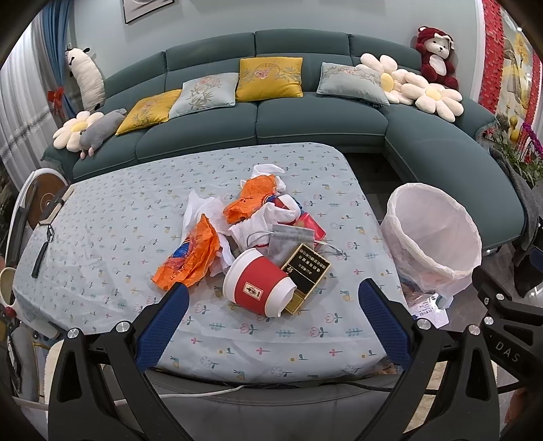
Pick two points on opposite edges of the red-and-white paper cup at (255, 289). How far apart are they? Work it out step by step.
Physical size ≈ 7.2 cm
Edges: (244, 307), (273, 263)
Size in pixels = √((273 - 244)² + (307 - 263)²) = 53 px
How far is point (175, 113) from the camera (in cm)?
102.5
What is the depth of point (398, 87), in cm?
107.9
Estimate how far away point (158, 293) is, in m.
0.301
